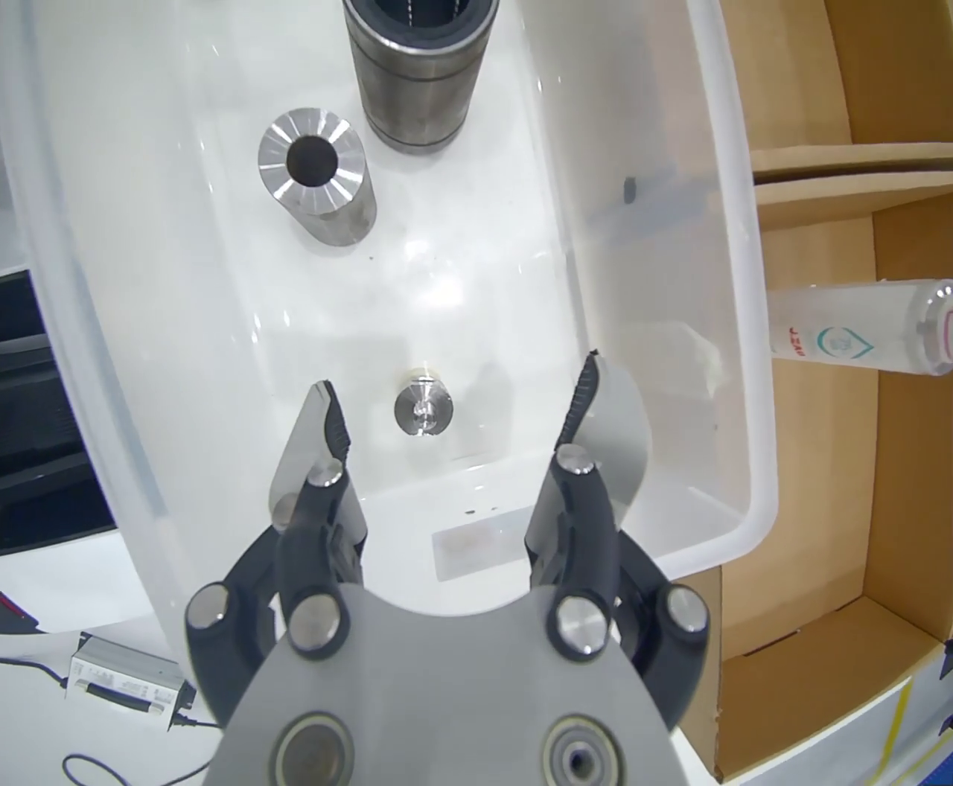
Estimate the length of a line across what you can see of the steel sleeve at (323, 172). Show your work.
Physical size ~ 3.6 cm
Edges: (287, 209), (358, 139)
Size in pixels = sqrt((358 - 287)**2 + (209 - 139)**2) = 100 px
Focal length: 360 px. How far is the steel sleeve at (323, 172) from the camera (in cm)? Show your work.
Distance = focal length * physical size / size in pixels = 360 * 3.6 / 100 = 13.0 cm
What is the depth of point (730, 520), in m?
0.121
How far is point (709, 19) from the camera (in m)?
0.091
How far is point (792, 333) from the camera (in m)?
0.171
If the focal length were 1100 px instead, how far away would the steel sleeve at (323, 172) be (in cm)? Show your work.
Distance = focal length * physical size / size in pixels = 1100 * 3.6 / 100 = 39.6 cm
